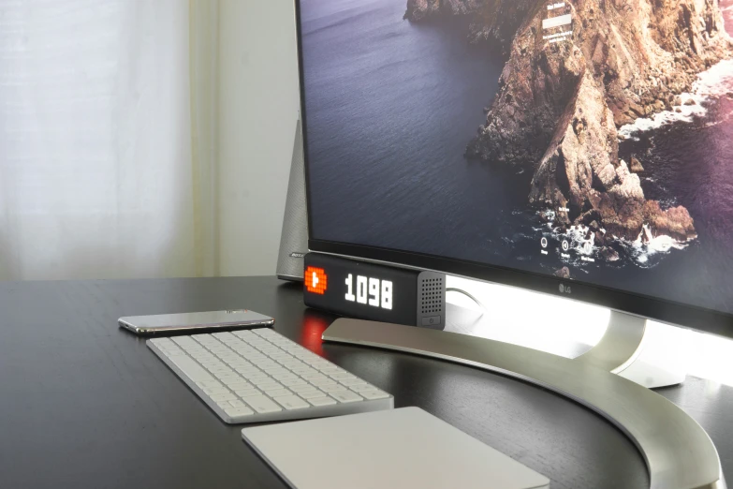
<question>The smartphone located at (195, 322) — real length?</question>
<answer>153 mm</answer>
<question>What's the distance from my viewpoint to the digital clock display located at (360, 288)?</question>
<answer>1212 mm</answer>
<question>How far is the keyboard key located at (192, 369) from me, looking through this camera?</question>
<answer>942 mm</answer>
